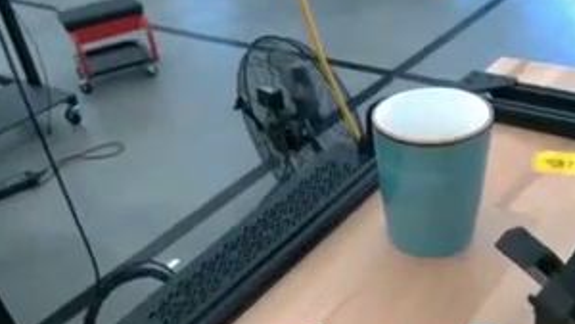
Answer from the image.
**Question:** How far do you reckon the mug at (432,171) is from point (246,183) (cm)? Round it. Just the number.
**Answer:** 183

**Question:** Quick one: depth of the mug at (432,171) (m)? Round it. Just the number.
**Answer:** 0.46

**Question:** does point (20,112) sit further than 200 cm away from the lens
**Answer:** Yes.

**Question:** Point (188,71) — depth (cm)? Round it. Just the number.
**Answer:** 326

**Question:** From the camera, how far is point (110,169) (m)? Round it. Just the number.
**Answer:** 2.49

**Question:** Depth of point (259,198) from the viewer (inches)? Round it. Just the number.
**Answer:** 85

